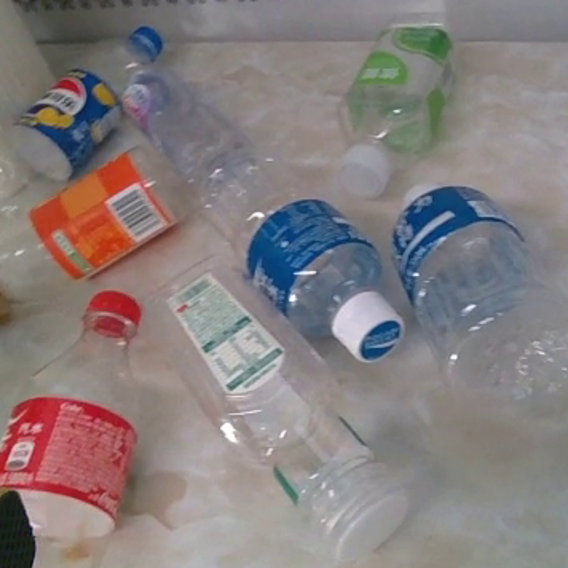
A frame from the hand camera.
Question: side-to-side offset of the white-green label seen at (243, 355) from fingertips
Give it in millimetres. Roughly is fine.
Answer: 41 to the left

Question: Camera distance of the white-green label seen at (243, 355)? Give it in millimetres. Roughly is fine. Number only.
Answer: 288

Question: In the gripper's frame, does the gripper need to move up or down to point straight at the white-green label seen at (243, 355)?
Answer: down

